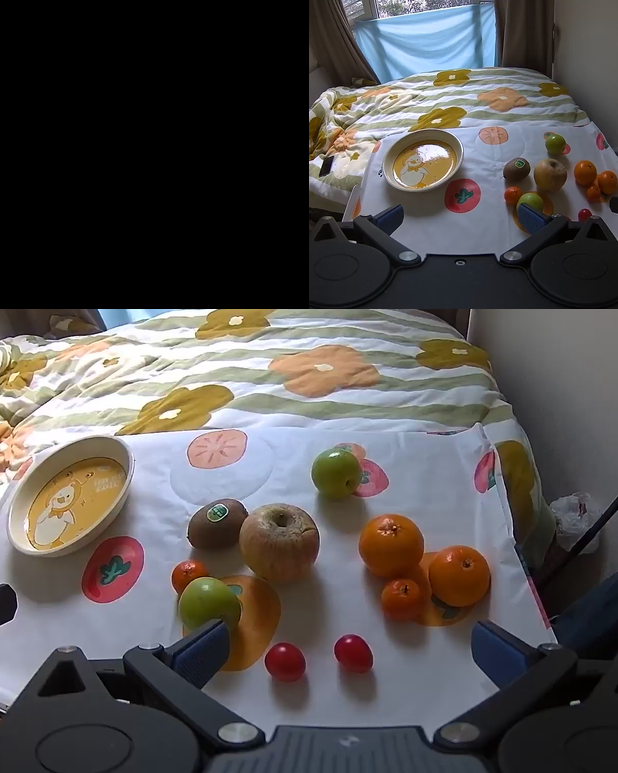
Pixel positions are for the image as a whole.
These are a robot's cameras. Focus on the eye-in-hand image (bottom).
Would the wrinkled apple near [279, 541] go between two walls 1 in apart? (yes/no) No
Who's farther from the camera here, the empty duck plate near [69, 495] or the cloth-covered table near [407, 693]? empty duck plate
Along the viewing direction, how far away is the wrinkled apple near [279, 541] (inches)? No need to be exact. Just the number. 12
